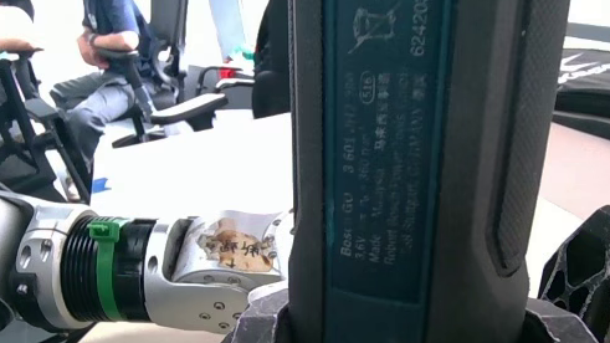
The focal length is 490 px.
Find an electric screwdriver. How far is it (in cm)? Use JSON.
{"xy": [427, 54], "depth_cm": 5.7}
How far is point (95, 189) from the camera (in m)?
0.542
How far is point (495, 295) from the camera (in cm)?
6.6
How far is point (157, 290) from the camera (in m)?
0.236
